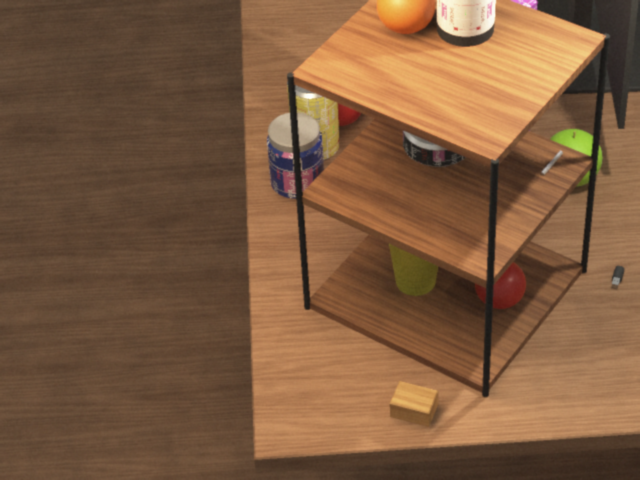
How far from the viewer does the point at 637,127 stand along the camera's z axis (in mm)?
2378

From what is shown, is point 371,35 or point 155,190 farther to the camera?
point 155,190

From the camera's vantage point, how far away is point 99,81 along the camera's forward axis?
3.479 metres

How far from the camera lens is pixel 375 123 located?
6.927 ft

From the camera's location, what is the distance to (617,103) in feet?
7.280

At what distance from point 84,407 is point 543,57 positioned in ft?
4.175

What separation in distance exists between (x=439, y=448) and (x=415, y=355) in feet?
0.443

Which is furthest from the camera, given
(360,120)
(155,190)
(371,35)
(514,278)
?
(155,190)

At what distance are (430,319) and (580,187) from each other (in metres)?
0.320

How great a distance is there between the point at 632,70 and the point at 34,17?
1603mm

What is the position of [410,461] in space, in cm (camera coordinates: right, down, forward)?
(10.7, 26.1, 202.5)

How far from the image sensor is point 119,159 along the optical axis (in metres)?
3.313

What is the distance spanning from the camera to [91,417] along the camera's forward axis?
9.409ft

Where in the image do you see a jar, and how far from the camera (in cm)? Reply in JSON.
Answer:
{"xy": [284, 153], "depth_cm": 225.0}

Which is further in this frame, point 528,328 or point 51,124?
point 51,124

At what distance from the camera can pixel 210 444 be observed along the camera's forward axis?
2817 mm

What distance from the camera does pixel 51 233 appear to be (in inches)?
125.14

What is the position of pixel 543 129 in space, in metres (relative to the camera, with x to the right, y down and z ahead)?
(0.311, -0.154, 2.384)
